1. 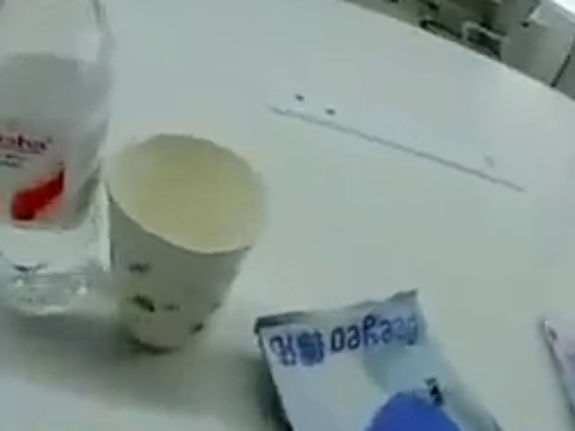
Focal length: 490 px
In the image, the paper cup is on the left.
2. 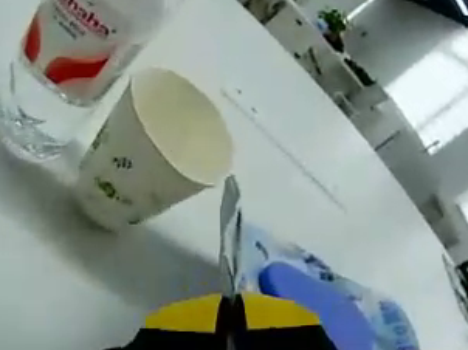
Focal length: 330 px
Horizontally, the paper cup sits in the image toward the left.
